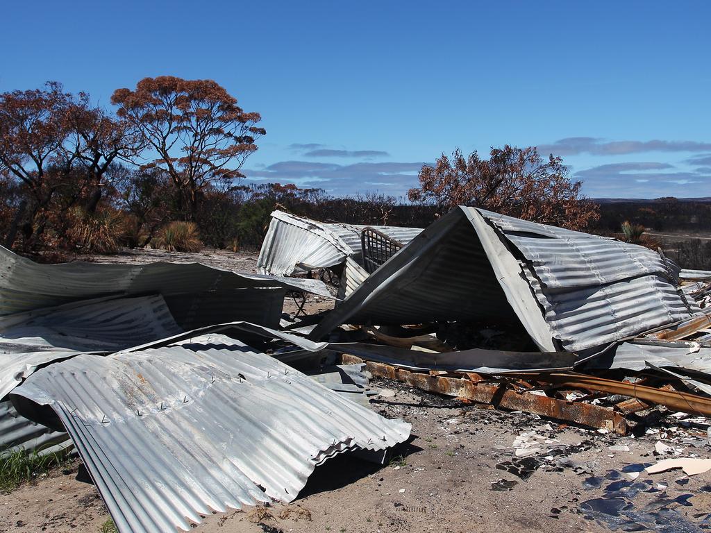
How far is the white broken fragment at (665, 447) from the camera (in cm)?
465.2
